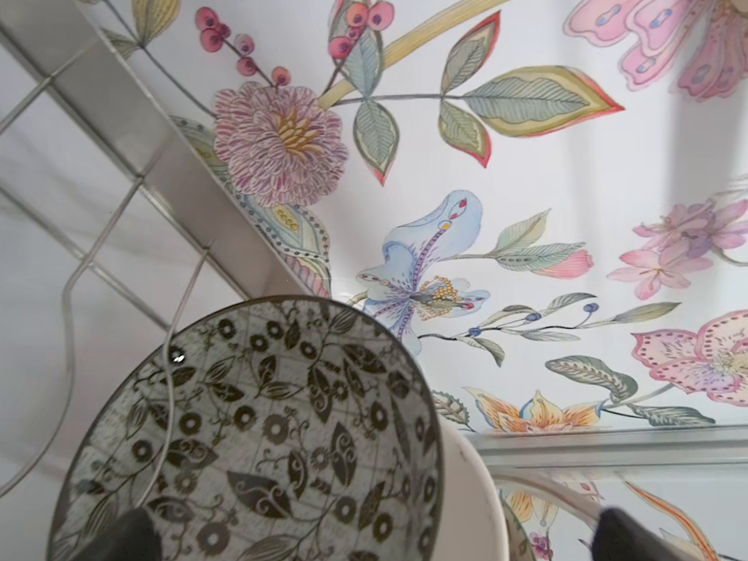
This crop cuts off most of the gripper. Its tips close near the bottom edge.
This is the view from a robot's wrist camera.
- Which direction and how far sideways to align the fingertips with the grey-patterned bowl located at (296, 496)?
- Left by 0.029 meters.
- Along the approach axis only, how far from the fingertips to the grey-patterned bowl located at (296, 496)?
- 0.052 meters.
